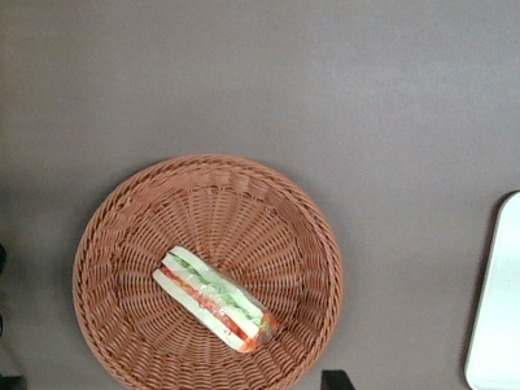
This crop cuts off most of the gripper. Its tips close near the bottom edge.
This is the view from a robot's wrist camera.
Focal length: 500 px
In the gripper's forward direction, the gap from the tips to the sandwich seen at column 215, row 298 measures 0.34 metres.
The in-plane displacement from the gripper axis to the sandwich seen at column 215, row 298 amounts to 0.01 metres to the left and 0.09 metres down.
